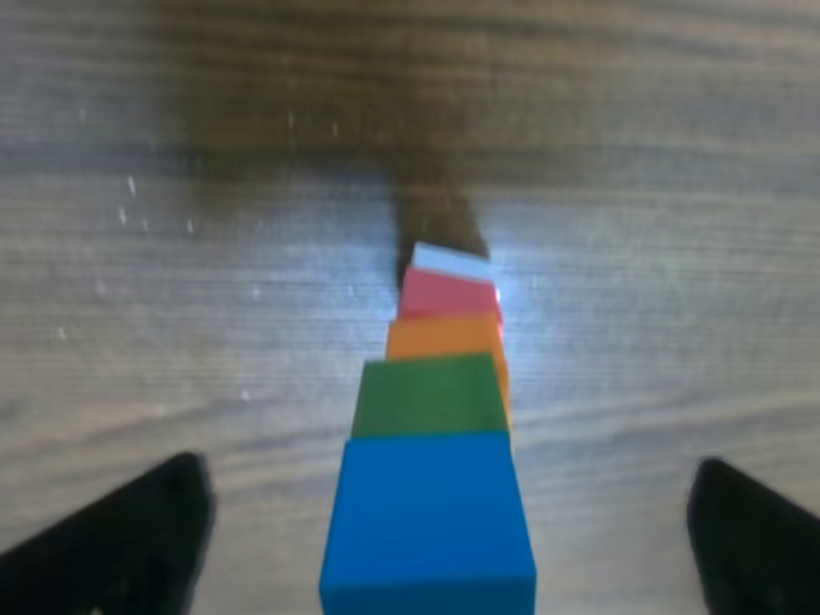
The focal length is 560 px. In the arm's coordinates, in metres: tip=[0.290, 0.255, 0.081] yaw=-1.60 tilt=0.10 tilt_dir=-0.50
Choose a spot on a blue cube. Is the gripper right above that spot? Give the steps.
Blue cube: at (427, 556)
Going straight down, the gripper lands at: (448, 485)
Offset right in the picture ≈ -0.003 m
Offset up in the picture ≈ 0.007 m, after correcting for the viewing angle (in raw pixels, the point is below the landing spot)
Picture right, in the arm's axes = (cos(yaw), sin(yaw)) = (cos(-1.60), sin(-1.60)) = (-0.029, -1.000)
Picture up, in the arm's axes = (-sin(yaw), cos(yaw)) = (1.000, -0.029)
Move = offset right · picture right + offset up · picture up = -0.003 · (-0.029, -1.000) + 0.007 · (1.000, -0.029) = (0.007, 0.003) m
New position = tip + move = (0.290, 0.255) + (0.007, 0.003) = (0.297, 0.258) m
Distance to move = √(0.007² + 0.003²) = 0.008 m
Lined up (within 0.02 m)? 0.008 < 0.02, so yes
